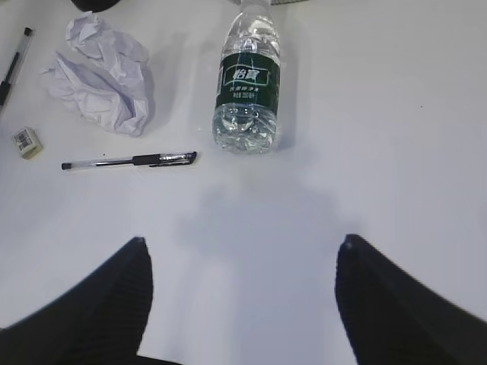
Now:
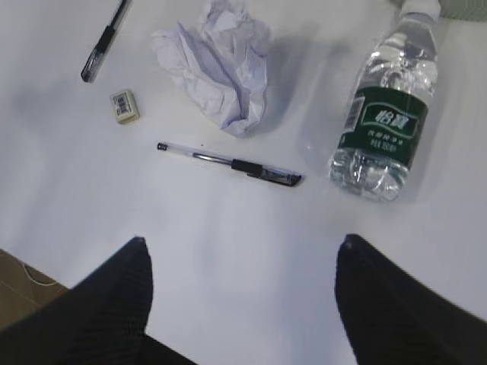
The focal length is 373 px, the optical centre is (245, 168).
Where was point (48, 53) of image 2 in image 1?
out of view
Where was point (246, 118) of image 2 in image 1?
[135, 116]
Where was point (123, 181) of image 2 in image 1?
[34, 208]
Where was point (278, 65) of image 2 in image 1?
[159, 72]
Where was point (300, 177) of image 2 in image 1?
[196, 153]
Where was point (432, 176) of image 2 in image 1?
[303, 122]
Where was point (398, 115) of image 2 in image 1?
[249, 70]
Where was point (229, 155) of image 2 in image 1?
[130, 155]
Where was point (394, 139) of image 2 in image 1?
[251, 88]
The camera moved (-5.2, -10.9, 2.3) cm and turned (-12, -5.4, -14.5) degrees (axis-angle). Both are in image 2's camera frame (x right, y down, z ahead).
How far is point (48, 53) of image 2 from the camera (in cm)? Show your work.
In image 1: out of view, so can't triangulate
Depth by eye ≈ 45.3 cm
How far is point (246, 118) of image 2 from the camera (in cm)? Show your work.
In image 1: (135, 116)
Lens distortion: small
With the camera's turn undone = (135, 116) rotated by (12, 5.4, 14.5) degrees = (194, 12)
Parallax in y = 12 − 118 = -106 px
Pixels from centre = 12 − 168 = -156 px
Depth = (focal length × move down − pixels from centre × move ahead) / parallax = (373 × (-10.9) − (-156) × 2.3) / (-106) = (-4065.7 − (-358.8)) / (-106) = -3706.9 / (-106) = 35.0 cm
